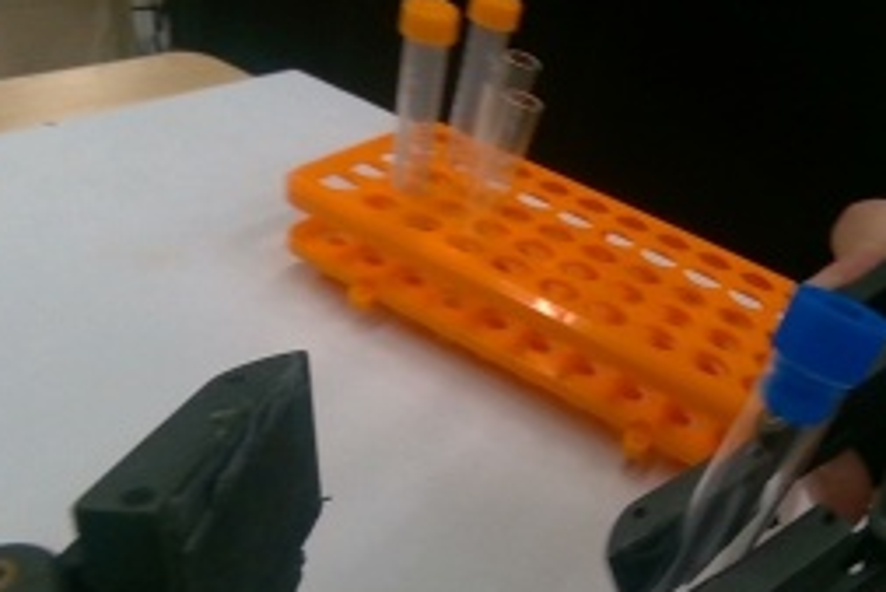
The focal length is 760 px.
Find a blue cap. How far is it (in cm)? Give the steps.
Position in the image: (831, 334)
Endpoints: (783, 414), (851, 300)
Size in the image = sqrt((851 - 783)^2 + (414 - 300)^2) = 133 px
Physical size ≈ 2.1 cm
Depth = focal length * physical size / size in the image = 760 * 2.1 / 133 = 12.0 cm
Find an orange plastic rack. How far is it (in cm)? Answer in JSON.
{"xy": [590, 296], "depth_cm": 31.5}
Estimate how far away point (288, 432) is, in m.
0.092
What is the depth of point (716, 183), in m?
1.024
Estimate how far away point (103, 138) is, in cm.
41.5
